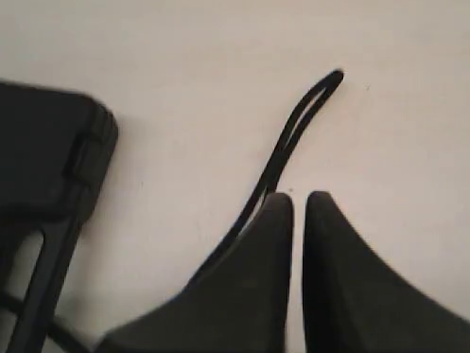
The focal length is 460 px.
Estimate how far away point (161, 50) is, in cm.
37.3
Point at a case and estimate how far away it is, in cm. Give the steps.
Pixel: (38, 164)
Edge pixels: (51, 89), (51, 321)
Size in the image = 321 - 89 = 232 px
Physical size ≈ 13.5 cm
Distance = focal length * physical size / size in the image = 460 * 13.5 / 232 = 26.8 cm
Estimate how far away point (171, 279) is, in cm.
31.3
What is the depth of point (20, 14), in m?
0.377
